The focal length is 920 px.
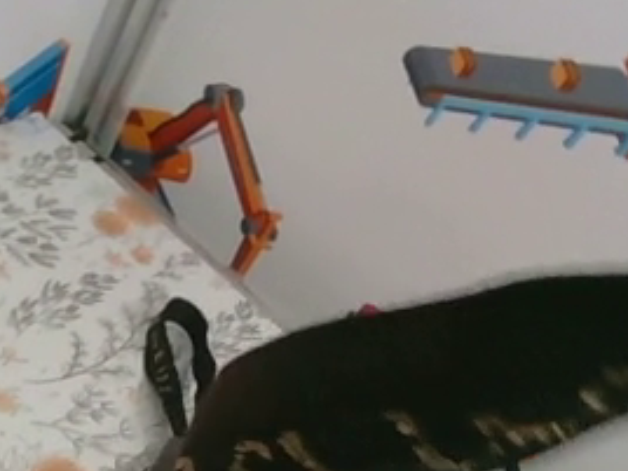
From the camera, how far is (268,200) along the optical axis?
0.799m

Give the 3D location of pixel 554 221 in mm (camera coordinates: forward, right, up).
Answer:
(690, 170, 8)

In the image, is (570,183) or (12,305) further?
(570,183)

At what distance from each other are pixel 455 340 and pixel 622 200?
624 mm

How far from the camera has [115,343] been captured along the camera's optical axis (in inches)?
24.86

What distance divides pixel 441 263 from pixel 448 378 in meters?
0.673

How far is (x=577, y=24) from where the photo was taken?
2.119 feet

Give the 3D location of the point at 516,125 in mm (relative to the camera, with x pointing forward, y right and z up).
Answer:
(683, 140, 75)

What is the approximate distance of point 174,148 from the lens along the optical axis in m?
0.831

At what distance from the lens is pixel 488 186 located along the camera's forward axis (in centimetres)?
70.5

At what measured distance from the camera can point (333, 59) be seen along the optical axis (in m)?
0.734

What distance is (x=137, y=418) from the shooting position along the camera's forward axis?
23.29 inches

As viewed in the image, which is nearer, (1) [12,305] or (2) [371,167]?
(1) [12,305]

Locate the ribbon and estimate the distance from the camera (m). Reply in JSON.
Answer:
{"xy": [512, 383], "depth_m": 0.070}

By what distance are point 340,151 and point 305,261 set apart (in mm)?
104

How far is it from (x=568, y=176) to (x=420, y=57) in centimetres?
13.6

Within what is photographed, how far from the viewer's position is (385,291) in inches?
30.38

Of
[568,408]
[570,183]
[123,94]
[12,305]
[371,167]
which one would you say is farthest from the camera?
[123,94]
